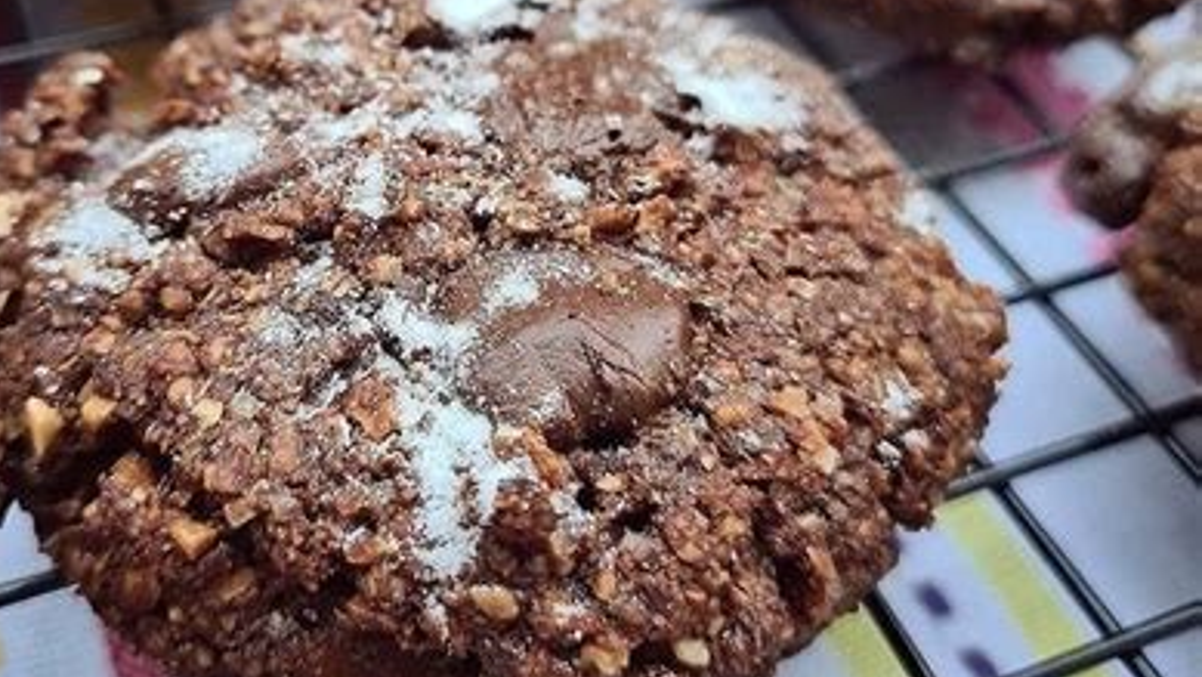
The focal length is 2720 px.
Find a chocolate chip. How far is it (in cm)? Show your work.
Location: (585, 350)
Opposite edges: (477, 397), (687, 304)
Size in the image = sqrt((687 - 477)^2 + (397 - 304)^2) = 230 px
Actual size: about 1.6 cm
Depth = focal length * actual size / size in the image = 2720 * 1.6 / 230 = 18.9 cm
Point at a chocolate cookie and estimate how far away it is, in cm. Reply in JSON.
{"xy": [468, 350], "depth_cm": 18.8}
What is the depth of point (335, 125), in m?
0.21
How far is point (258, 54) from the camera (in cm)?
21.4
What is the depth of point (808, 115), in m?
0.21
